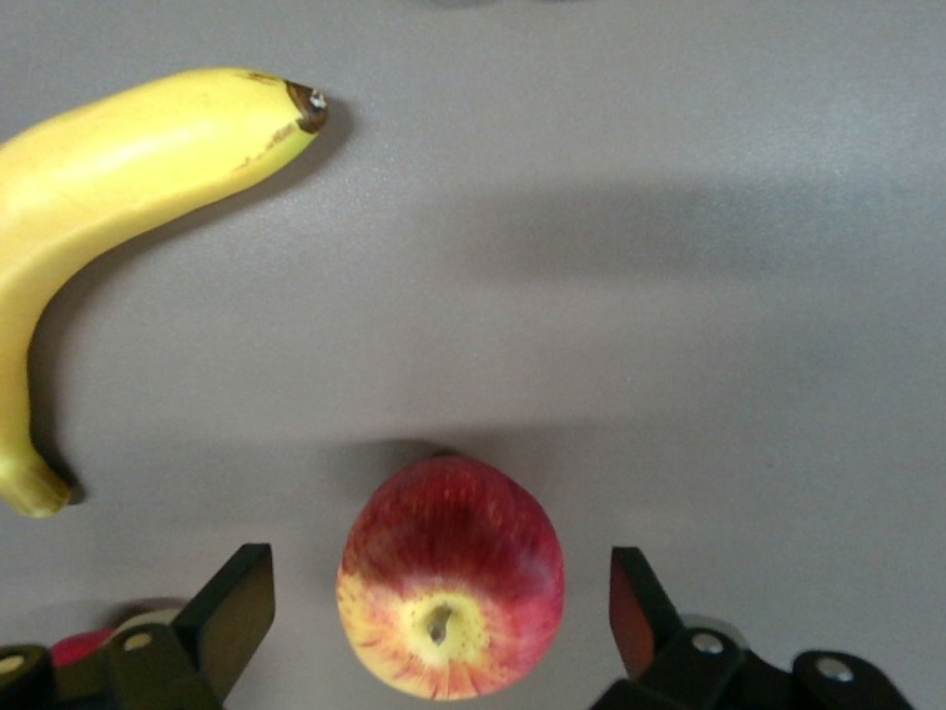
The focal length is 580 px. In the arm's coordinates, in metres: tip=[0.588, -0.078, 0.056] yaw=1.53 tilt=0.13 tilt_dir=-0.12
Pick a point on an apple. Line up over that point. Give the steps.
Apple: at (451, 573)
Going straight down, the gripper lands at: (442, 576)
Gap right in the image ~ 0.003 m
Gap up in the image ~ 0.001 m
Image right, in the arm's axes = (cos(yaw), sin(yaw)) = (cos(1.53), sin(1.53)) = (0.041, 0.999)
Image up, in the arm's axes = (-sin(yaw), cos(yaw)) = (-0.999, 0.041)
Move = gap right * image right + gap up * image up = 0.003 * (0.041, 0.999) + 0.001 * (-0.999, 0.041) = (-0.001, 0.003) m
Goal = tip + move = (0.588, -0.078) + (-0.001, 0.003) = (0.587, -0.075) m
Length of the move = sqrt((-0.001)**2 + 0.003**2) = 0.003 m
Already lined up (within 0.02 m)? 0.003 < 0.02, so yes
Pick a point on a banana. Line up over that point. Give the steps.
Banana: at (111, 193)
Going straight down, the gripper lands at: (442, 576)
Gap right in the image ~ -0.096 m
Gap up in the image ~ 0.110 m
Image right, in the arm's axes = (cos(yaw), sin(yaw)) = (cos(1.53), sin(1.53)) = (0.041, 0.999)
Image up, in the arm's axes = (-sin(yaw), cos(yaw)) = (-0.999, 0.041)
Move = gap right * image right + gap up * image up = -0.096 * (0.041, 0.999) + 0.110 * (-0.999, 0.041) = (-0.114, -0.091) m
Goal = tip + move = (0.588, -0.078) + (-0.114, -0.091) = (0.474, -0.169) m
Length of the move = sqrt((-0.114)**2 + (-0.091)**2) = 0.146 m
Already lined up (within 0.02 m)? 0.146 >= 0.02, so no
